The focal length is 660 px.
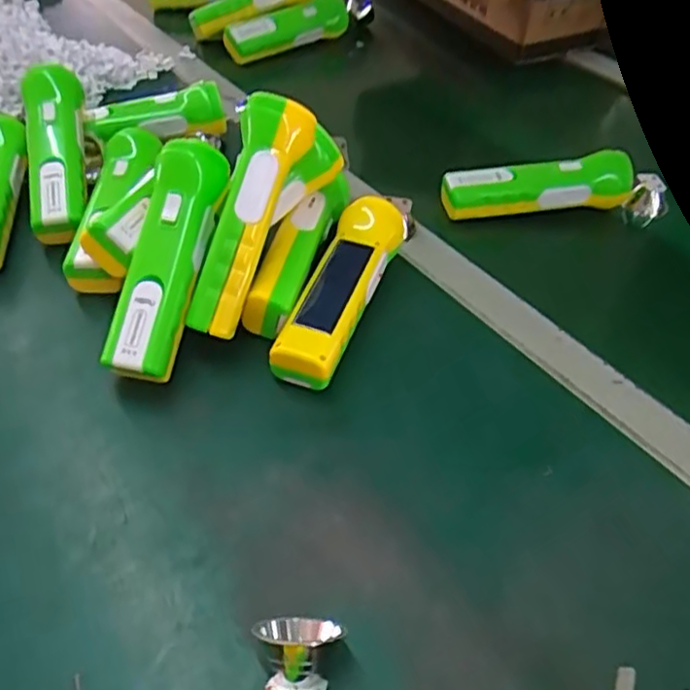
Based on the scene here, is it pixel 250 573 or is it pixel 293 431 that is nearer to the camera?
pixel 250 573

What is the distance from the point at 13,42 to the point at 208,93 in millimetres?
239

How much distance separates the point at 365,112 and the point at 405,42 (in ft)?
0.387

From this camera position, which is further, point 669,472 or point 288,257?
point 288,257

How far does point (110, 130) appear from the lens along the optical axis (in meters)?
0.591

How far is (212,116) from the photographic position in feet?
2.121

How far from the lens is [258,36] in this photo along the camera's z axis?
78.7 cm

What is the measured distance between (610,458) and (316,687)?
22.6 cm

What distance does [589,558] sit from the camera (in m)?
0.362

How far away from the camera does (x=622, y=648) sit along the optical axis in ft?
1.087

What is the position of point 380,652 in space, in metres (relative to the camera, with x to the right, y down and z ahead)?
(0.018, 0.153, 0.328)

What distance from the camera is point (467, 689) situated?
0.318m

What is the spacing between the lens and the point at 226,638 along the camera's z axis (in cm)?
32.9

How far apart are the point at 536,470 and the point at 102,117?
51.0 centimetres

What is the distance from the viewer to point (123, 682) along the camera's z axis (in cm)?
31.4

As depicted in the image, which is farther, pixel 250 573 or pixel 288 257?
pixel 288 257

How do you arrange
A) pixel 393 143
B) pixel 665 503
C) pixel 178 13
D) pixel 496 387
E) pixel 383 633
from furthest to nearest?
pixel 393 143 → pixel 178 13 → pixel 496 387 → pixel 665 503 → pixel 383 633

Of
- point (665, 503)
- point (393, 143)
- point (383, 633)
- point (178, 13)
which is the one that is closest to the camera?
point (383, 633)

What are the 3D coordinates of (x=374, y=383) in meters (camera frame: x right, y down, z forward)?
(0.020, 0.026, 0.446)

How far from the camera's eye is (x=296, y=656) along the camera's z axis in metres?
0.297

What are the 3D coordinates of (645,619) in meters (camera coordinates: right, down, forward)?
(0.156, 0.142, 0.341)

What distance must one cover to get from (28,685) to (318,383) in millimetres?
225

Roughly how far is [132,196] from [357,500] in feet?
0.895
